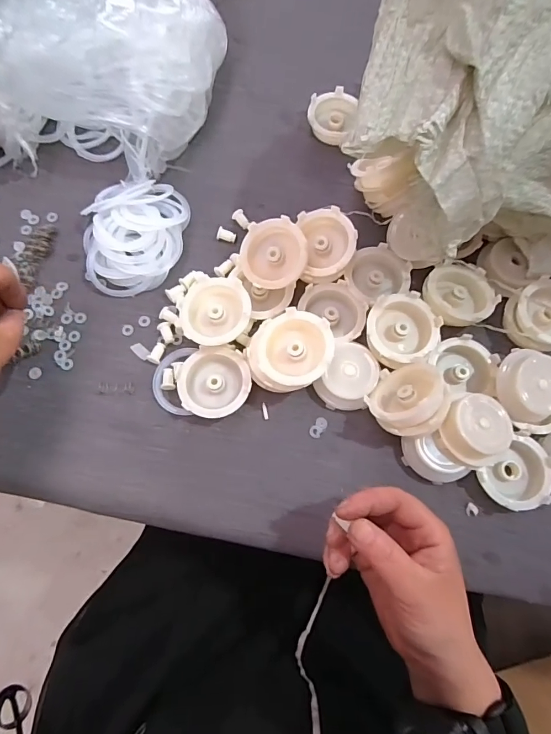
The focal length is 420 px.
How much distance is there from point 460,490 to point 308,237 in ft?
0.755

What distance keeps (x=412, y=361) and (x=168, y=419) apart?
0.189m

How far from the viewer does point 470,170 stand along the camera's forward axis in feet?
0.676

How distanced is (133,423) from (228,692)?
0.739 ft

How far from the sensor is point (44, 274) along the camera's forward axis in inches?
13.99

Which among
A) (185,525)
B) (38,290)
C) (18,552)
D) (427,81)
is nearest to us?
(427,81)

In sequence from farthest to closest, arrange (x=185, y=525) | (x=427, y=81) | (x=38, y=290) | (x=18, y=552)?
1. (x=18, y=552)
2. (x=38, y=290)
3. (x=185, y=525)
4. (x=427, y=81)

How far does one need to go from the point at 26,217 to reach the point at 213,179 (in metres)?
0.170

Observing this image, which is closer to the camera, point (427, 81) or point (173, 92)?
point (427, 81)

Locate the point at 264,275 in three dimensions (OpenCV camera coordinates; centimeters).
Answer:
(-0.9, -7.5, 34.5)

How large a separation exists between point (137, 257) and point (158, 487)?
183mm

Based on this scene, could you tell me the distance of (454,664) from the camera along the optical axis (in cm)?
22.9

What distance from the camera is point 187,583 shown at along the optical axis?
38.1 cm

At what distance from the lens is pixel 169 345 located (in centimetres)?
33.8

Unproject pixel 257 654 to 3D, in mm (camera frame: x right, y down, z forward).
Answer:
(-16, 245, 355)

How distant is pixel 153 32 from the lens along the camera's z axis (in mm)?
334

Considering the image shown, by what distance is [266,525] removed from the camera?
0.988 ft

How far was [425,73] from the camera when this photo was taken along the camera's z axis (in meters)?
0.220

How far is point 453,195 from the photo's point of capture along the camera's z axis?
0.212 metres

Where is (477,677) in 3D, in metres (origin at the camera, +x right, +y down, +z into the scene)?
(0.115, 0.177, 0.238)

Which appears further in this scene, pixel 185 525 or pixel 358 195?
pixel 358 195

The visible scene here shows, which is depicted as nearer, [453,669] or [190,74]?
[453,669]

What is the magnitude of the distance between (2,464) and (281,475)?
20.5 centimetres
